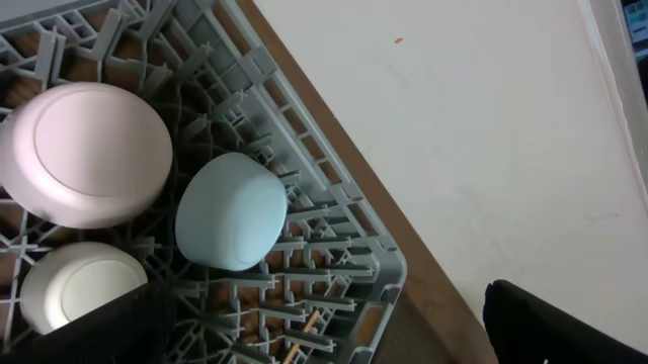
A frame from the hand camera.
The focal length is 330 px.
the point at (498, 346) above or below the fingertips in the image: Below.
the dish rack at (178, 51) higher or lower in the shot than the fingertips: Higher.
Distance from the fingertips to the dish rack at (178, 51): 0.387 m.
